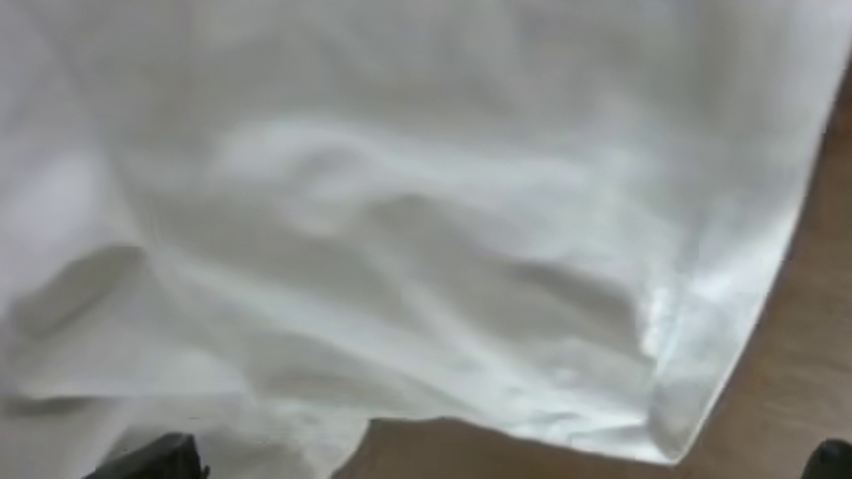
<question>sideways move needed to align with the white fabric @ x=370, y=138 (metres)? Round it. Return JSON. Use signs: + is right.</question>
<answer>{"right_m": -0.03}</answer>
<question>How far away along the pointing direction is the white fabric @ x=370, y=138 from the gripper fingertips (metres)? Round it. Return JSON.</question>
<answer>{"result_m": 0.07}</answer>
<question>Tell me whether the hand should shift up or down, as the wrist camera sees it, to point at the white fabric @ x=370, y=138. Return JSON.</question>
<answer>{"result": "up"}</answer>
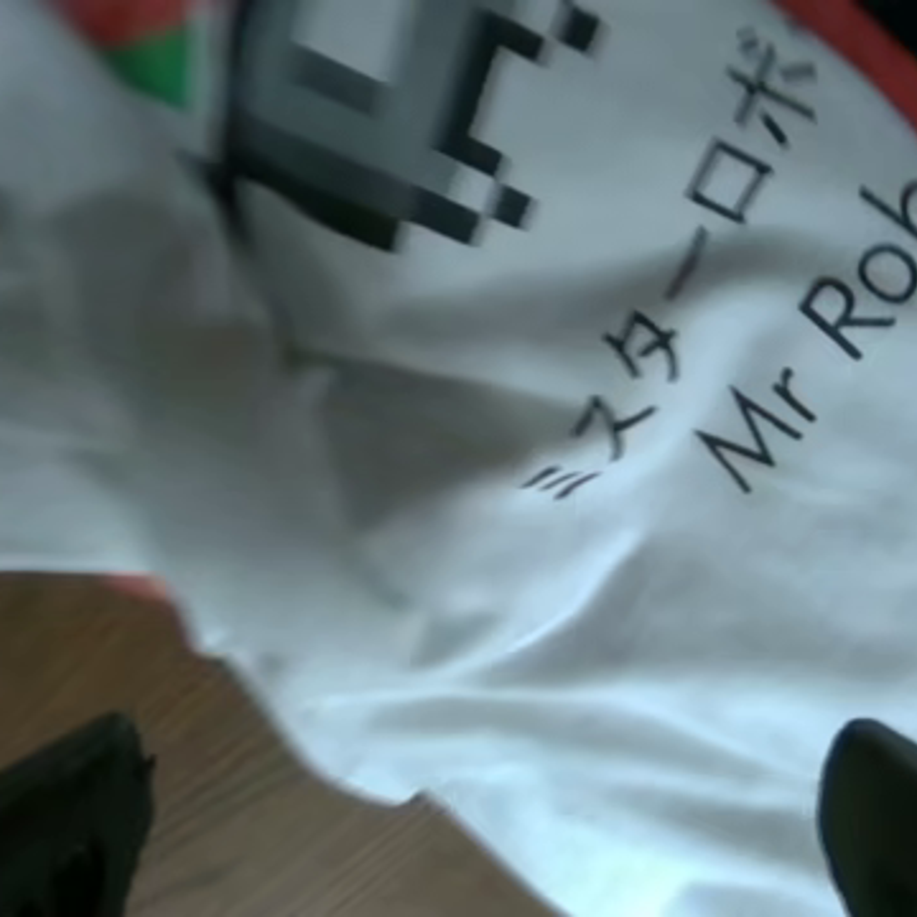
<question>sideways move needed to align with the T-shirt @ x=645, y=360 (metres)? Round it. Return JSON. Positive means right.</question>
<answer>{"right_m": 0.03}</answer>
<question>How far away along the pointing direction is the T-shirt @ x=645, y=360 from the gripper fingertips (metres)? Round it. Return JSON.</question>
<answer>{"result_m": 0.08}</answer>
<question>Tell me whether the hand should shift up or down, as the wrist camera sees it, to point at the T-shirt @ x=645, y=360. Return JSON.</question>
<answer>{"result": "up"}</answer>
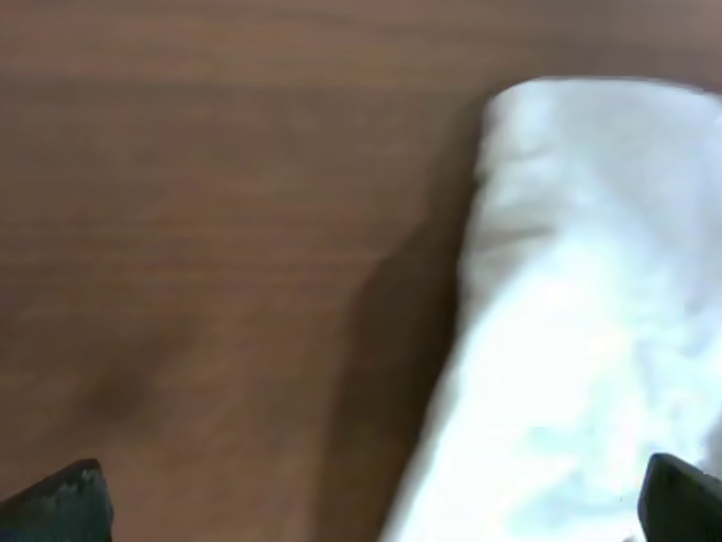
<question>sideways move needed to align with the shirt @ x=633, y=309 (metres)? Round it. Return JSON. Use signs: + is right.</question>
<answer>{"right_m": 0.11}</answer>
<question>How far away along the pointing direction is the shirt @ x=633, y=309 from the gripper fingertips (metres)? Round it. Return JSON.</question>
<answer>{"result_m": 0.13}</answer>
